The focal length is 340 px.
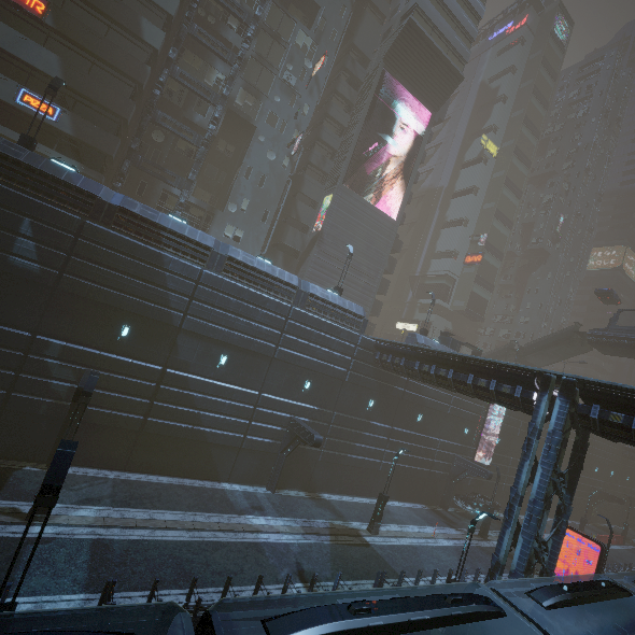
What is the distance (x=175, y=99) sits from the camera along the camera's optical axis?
30.2m

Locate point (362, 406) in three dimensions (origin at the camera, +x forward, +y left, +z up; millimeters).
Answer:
(26402, -3473, -6884)

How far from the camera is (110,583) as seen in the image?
9937 mm

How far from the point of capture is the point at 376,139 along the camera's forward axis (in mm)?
57762

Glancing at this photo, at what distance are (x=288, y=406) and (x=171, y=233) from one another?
12.9m

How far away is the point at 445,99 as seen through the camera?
41.4m

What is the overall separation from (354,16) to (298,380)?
138 feet

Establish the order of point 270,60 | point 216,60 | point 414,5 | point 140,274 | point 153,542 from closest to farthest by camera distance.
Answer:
point 153,542
point 140,274
point 216,60
point 270,60
point 414,5

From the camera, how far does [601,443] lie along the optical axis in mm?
46385

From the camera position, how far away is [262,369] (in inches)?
878

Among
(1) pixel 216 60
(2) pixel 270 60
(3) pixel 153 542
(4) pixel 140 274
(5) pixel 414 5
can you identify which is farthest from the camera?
(5) pixel 414 5

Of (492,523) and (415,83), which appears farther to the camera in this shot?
(415,83)

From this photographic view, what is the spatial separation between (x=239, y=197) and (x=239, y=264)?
47.4 feet

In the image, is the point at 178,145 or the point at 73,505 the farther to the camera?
the point at 178,145

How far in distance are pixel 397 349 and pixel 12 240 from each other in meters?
21.8

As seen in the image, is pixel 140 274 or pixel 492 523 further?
pixel 492 523

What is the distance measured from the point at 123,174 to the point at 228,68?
46.9 feet

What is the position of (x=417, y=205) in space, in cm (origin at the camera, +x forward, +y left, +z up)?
(7182, -2083, 2336)

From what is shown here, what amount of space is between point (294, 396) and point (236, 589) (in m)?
11.7

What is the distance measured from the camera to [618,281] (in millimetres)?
77983

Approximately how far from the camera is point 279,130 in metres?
34.8

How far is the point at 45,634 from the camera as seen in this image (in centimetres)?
406

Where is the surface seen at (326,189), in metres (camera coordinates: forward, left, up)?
(38.64, -1.06, 14.17)
